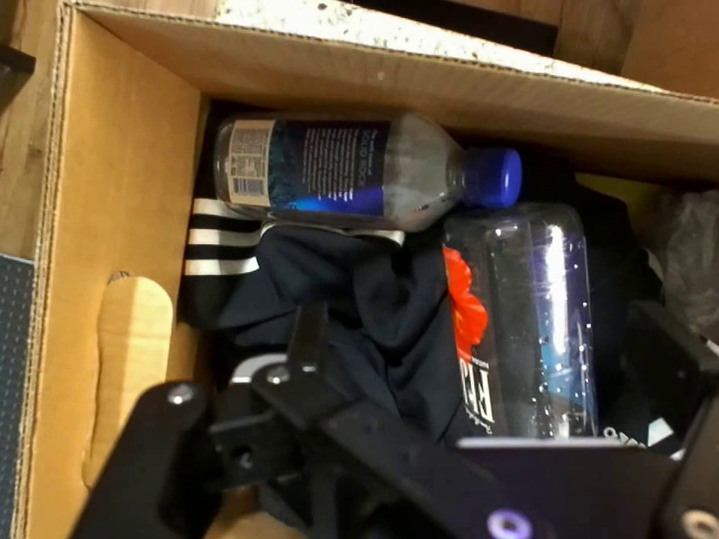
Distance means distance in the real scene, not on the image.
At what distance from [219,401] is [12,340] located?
147.0 cm

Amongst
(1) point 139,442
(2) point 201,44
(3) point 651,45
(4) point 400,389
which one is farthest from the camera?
(3) point 651,45

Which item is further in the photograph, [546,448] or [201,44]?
[201,44]

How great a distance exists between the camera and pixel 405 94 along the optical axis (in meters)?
0.251

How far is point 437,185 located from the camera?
0.281m

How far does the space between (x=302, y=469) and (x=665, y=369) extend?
0.309 feet

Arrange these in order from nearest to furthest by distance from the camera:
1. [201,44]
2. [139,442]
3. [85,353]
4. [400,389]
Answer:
[139,442], [201,44], [85,353], [400,389]

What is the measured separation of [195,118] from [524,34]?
1054mm

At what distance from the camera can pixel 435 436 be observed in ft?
1.105

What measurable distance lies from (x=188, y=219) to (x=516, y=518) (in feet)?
1.014

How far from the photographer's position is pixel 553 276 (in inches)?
10.61

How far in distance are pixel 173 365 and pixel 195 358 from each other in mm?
45

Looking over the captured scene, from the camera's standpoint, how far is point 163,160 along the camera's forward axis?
0.293m

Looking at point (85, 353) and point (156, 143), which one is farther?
point (156, 143)

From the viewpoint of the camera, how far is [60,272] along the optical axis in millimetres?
214

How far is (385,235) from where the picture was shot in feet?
1.071

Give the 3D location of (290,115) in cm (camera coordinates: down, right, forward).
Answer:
(-8.8, -4.0, 31.6)

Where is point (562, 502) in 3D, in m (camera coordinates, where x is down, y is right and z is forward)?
(0.036, 0.031, 0.083)

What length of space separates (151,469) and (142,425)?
0.042 feet

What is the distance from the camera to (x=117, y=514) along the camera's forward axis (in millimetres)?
80

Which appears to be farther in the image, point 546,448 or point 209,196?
point 209,196

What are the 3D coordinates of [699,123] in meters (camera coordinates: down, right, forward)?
(-0.059, 0.137, 0.217)

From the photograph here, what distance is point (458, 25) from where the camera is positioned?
1.175m
